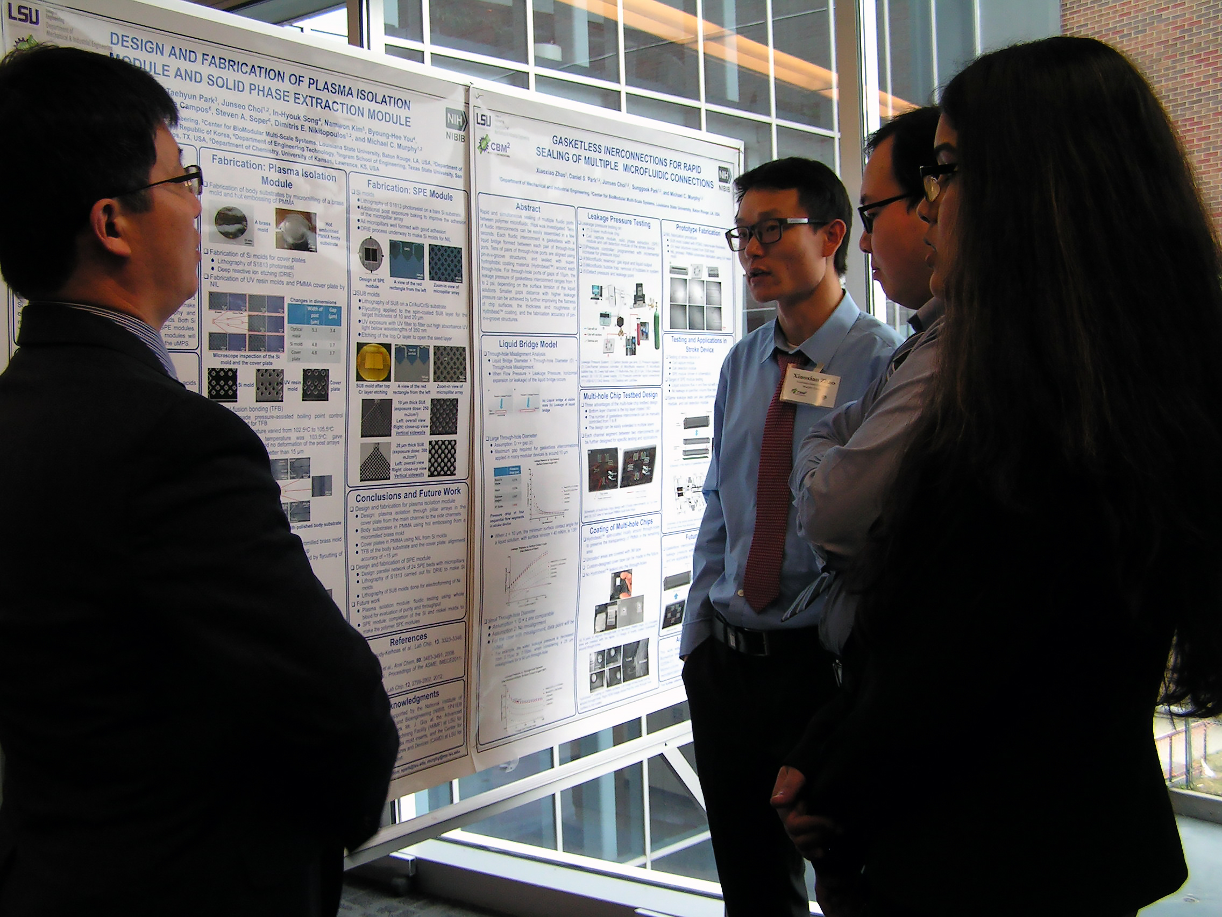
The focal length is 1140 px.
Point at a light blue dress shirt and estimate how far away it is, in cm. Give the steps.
Pixel: (740, 466)
Edges: (684, 654), (846, 293)
Apparent size = √((846 − 684)² + (654 − 293)²) = 396 px
True size ≈ 59.7 cm
Distance from the camera = focal length × true size / apparent size = 1140 × 59.7 / 396 = 171.9 cm
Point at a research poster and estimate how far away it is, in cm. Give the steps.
Pixel: (588, 407)
Edges: (573, 735), (603, 119)
Apparent size = √((603 − 573)² + (735 − 119)²) = 617 px
True size ≈ 98.8 cm
Distance from the camera = focal length × true size / apparent size = 1140 × 98.8 / 617 = 182.5 cm
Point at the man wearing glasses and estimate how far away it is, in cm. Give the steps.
Pixel: (864, 424)
Edges: (821, 895), (931, 106)
Apparent size = √((931 − 821)² + (895 − 106)²) = 797 px
True size ≈ 86.8 cm
Distance from the camera = focal length × true size / apparent size = 1140 × 86.8 / 797 = 124.2 cm
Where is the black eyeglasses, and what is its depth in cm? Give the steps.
Pixel: (765, 231)
Edges: (726, 241), (825, 223)
Apparent size = √((825 − 726)² + (241 − 223)²) = 101 px
True size ≈ 15.6 cm
Distance from the camera = focal length × true size / apparent size = 1140 × 15.6 / 101 = 176.1 cm
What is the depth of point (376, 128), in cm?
158.3
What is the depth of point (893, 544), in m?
1.00
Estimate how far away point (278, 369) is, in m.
1.51
